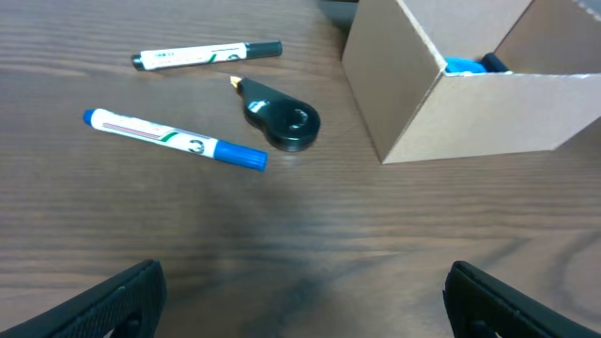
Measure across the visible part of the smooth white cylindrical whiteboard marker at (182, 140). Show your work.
Real span ≈ 14.0 cm
Edge pixels: (83, 114), (266, 162)
Span in pixels = √((266 − 83)² + (162 − 114)²) = 189 px
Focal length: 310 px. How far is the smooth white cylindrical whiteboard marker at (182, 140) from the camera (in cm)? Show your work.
Distance = focal length × real span / span in pixels = 310 × 14.0 / 189 = 23.0 cm
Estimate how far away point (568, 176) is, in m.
0.287
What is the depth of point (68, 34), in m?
0.290
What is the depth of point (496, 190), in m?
0.265
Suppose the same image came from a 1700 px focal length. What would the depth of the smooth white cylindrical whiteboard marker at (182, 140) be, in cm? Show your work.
Distance = focal length × real span / span in pixels = 1700 × 14.0 / 189 = 125.9 cm
